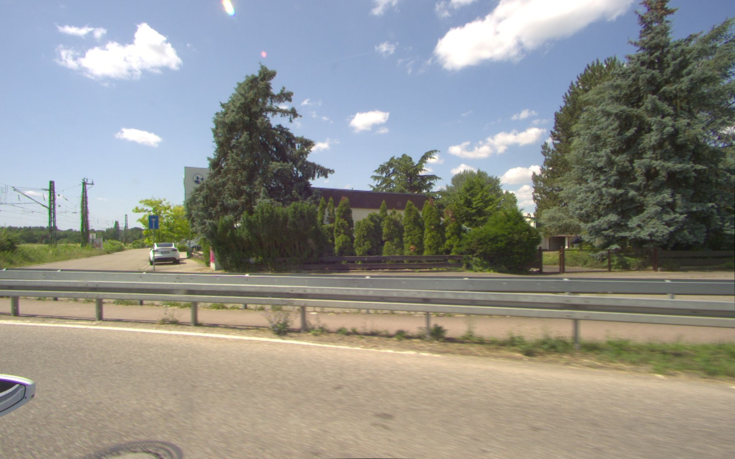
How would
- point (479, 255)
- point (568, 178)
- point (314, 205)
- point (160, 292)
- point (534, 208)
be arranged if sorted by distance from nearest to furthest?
point (160, 292) → point (479, 255) → point (314, 205) → point (568, 178) → point (534, 208)

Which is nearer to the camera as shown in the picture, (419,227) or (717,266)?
(419,227)

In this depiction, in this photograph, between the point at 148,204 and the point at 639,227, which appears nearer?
the point at 639,227

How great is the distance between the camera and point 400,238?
54.8ft

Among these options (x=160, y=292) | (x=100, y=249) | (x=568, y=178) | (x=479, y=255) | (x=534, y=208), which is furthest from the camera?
(x=100, y=249)

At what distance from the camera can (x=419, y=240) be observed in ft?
53.5

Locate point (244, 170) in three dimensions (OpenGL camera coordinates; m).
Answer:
(-6.34, 3.29, -19.30)

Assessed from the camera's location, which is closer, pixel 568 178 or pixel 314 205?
pixel 314 205

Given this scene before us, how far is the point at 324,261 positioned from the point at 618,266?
14.9 metres

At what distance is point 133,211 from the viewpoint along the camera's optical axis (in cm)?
3797

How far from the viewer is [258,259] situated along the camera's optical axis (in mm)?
16332

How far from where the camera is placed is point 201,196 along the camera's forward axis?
17.1 meters

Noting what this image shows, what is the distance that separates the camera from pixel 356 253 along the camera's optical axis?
16.4 meters

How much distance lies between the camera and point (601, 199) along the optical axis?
20.0 m

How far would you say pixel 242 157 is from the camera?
1896 centimetres

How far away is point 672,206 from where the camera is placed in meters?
19.0

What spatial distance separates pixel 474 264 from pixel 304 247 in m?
7.18

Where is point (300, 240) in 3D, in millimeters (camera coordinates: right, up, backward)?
(-2869, -155, -15938)

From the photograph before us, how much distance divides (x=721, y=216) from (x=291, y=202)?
68.9ft

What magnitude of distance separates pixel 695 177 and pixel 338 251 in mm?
19452

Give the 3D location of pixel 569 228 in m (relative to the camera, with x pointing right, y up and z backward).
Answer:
(15.90, 0.64, -29.73)

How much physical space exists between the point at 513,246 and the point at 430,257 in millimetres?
3575

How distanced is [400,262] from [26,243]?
102 feet
